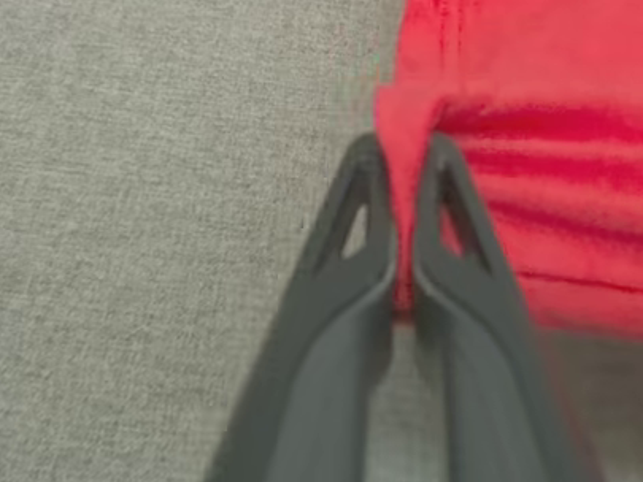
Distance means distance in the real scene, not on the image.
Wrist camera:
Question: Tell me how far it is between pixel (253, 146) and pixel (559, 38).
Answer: about 0.090 m

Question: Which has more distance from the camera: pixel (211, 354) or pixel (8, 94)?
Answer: pixel (8, 94)

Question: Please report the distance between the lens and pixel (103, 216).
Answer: about 0.208 m

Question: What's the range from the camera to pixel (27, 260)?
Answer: about 0.202 m

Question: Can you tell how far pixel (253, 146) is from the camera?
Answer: about 0.219 m

